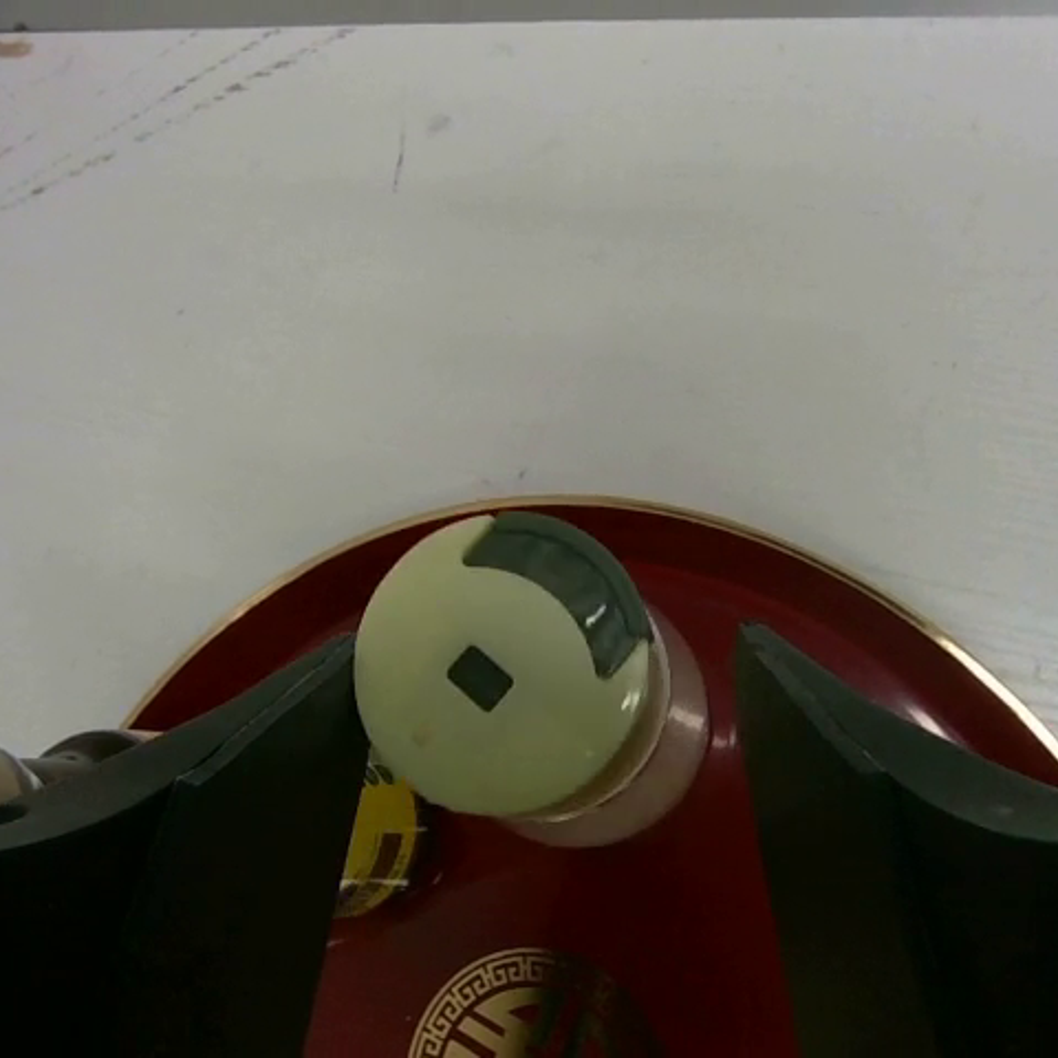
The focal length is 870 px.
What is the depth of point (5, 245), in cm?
36.7
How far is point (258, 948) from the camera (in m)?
0.10
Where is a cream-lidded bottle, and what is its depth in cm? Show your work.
Position in the image: (499, 671)
Edge pixels: (424, 794), (634, 584)
Size in the image = sqrt((634 - 424)^2 + (794 - 584)^2) = 297 px
Real size: about 4.2 cm
Depth = focal length * real size / size in the image = 870 * 4.2 / 297 = 12.3 cm
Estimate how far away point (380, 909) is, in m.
0.24
